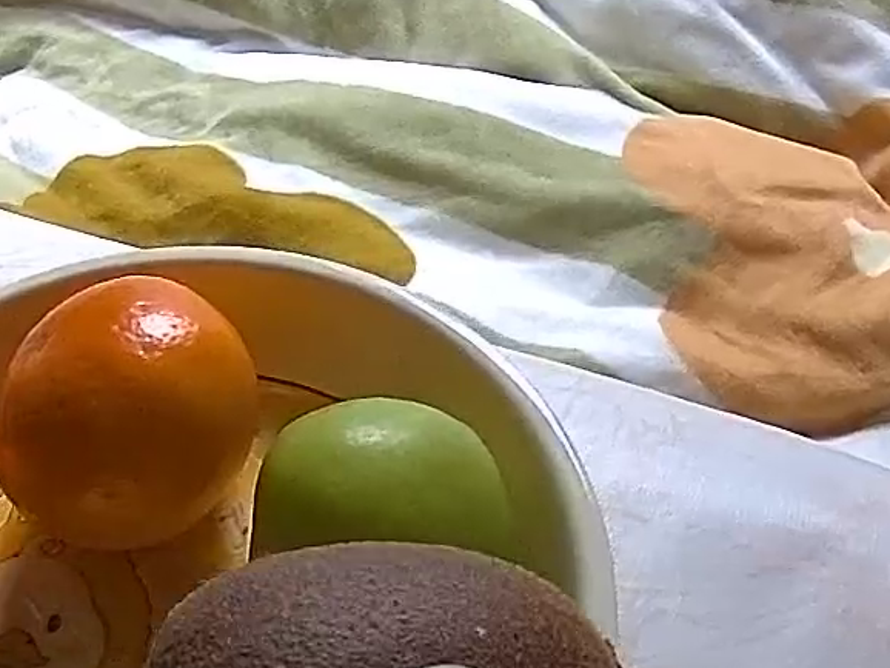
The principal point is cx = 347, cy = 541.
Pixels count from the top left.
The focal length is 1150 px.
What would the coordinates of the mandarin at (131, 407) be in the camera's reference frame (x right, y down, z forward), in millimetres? [-49, -5, 225]
